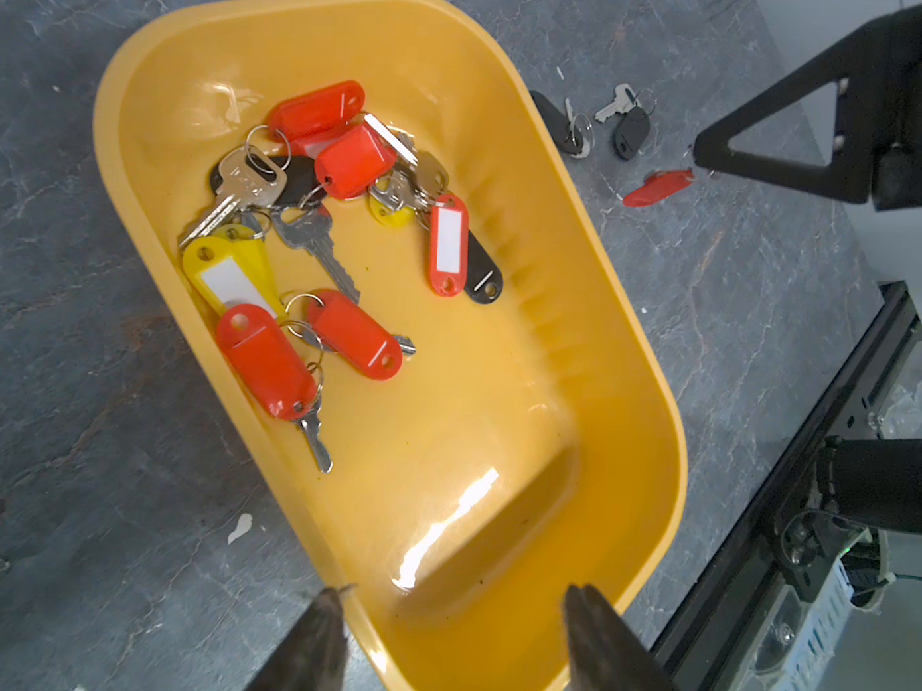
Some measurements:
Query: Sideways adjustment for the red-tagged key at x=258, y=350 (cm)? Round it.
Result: 8 left
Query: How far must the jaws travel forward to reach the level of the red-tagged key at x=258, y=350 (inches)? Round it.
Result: 4
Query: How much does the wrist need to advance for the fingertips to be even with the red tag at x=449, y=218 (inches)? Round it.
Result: 7
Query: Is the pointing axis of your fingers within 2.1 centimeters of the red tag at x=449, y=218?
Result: No.
